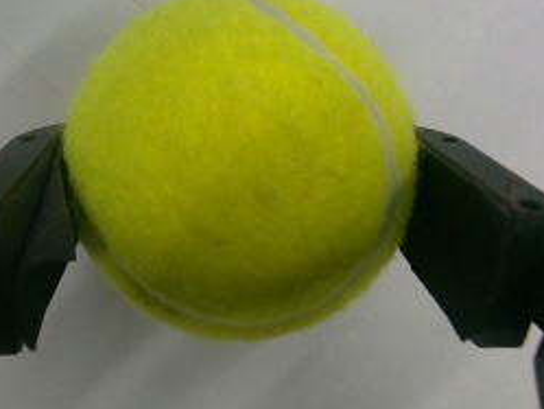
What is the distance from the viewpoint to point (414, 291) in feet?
0.495

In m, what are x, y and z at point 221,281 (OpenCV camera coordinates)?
(-0.009, 0.013, 0.079)

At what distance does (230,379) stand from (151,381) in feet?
0.077

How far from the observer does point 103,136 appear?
8.2 centimetres

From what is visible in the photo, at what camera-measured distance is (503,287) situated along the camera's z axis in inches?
3.23

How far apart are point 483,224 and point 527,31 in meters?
0.085

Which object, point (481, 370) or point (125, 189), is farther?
point (481, 370)

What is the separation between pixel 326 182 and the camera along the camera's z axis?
79 millimetres

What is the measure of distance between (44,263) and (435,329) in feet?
0.397

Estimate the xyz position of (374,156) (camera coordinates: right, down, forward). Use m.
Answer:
(0.017, -0.008, 0.083)

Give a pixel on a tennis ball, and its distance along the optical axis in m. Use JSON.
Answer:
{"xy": [239, 158], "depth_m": 0.076}

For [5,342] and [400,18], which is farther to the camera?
[400,18]

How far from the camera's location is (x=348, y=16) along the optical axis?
127mm

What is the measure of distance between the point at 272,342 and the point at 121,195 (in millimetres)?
81

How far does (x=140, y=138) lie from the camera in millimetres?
78

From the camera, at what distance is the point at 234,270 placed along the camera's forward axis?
79 millimetres

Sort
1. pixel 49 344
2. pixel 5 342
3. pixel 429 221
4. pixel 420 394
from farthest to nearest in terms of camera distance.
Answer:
pixel 420 394 → pixel 49 344 → pixel 429 221 → pixel 5 342

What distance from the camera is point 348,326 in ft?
0.487
